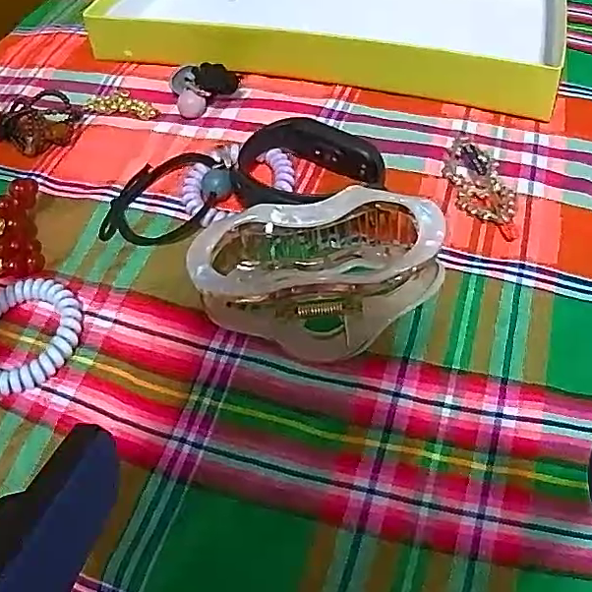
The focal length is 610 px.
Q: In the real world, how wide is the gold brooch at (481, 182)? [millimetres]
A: Close to 38 mm.
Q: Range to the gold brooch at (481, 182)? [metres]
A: The camera is 0.266 m from the gold brooch at (481, 182).
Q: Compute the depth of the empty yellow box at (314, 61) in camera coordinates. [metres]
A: The camera is 0.304 m from the empty yellow box at (314, 61).
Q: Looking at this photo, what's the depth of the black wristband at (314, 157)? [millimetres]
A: The black wristband at (314, 157) sits about 273 mm away.
